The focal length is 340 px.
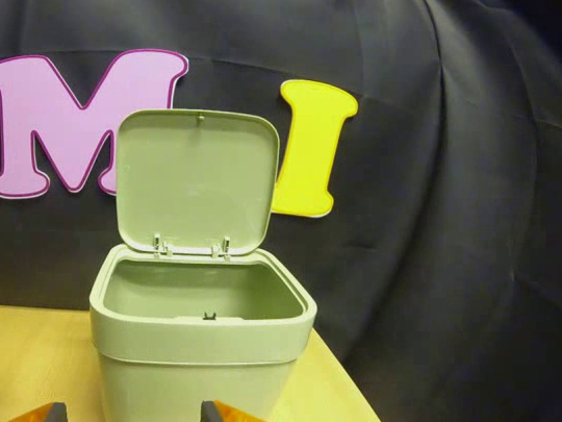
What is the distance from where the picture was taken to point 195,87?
527 mm

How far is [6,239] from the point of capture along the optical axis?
0.48 m

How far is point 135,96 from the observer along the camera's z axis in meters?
0.49

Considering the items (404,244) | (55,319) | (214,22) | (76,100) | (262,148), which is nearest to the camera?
(262,148)

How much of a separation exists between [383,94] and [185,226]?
0.55m

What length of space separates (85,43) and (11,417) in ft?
2.31

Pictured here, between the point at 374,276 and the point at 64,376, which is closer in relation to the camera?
the point at 64,376

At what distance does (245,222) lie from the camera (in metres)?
0.43

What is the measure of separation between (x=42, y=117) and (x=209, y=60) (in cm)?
30.6

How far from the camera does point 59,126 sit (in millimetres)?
453

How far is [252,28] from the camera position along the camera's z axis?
53.5 centimetres

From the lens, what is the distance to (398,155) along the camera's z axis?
0.72m

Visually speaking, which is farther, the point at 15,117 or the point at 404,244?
the point at 404,244

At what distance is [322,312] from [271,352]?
594mm

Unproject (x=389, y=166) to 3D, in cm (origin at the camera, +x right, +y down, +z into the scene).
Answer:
(25.6, -11.8, 72.3)

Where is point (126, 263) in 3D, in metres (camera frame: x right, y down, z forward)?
(-0.189, 0.072, 0.373)

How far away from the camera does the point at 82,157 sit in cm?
48.7

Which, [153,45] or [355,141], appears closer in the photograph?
[153,45]

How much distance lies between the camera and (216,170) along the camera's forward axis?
396 mm

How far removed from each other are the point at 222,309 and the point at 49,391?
325 mm

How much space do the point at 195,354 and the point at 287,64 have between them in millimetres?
560

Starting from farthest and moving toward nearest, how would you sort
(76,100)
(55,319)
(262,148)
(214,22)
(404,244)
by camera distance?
(404,244), (55,319), (214,22), (76,100), (262,148)

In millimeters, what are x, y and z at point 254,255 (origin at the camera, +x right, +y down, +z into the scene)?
(-35, 66, 439)
